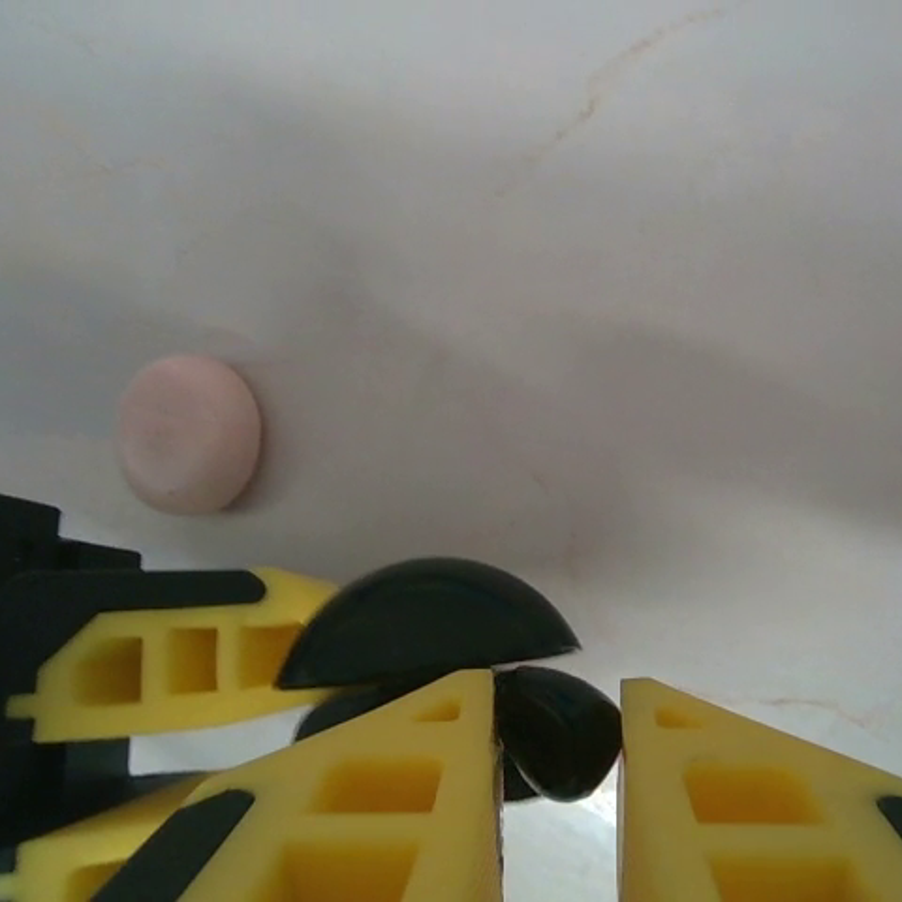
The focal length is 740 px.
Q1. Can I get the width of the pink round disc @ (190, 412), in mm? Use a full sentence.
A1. The estimated width of the pink round disc @ (190, 412) is 45 mm.

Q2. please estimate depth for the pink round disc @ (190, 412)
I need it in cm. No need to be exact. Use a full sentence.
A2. From the lens, the pink round disc @ (190, 412) is about 22 cm away.

